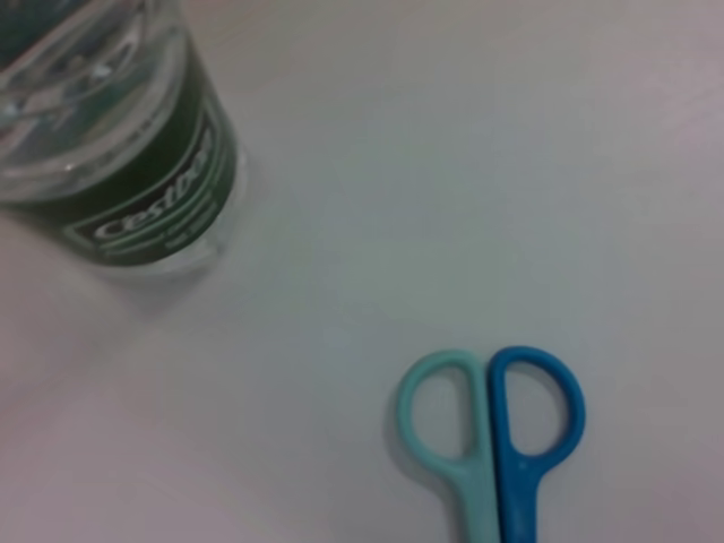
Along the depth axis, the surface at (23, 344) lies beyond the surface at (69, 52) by 0.090m.
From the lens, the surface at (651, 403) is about 0.201m away.
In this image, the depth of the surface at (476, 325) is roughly 0.208m.
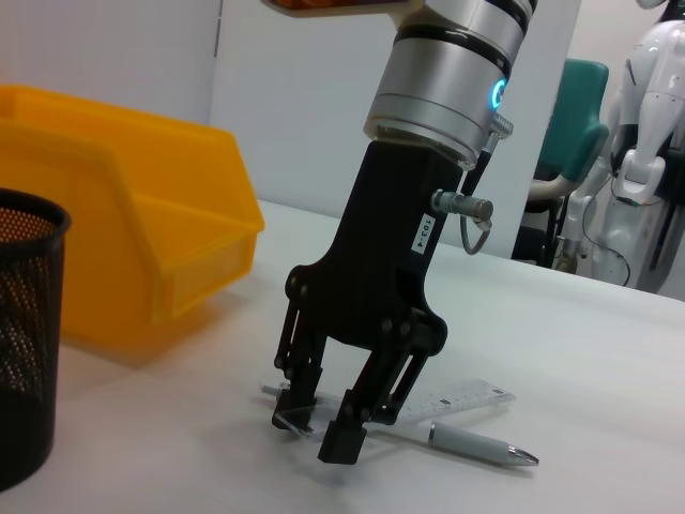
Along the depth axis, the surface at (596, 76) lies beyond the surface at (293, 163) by 0.820m.
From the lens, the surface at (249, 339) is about 0.426m away.
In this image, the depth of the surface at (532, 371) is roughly 0.459m.
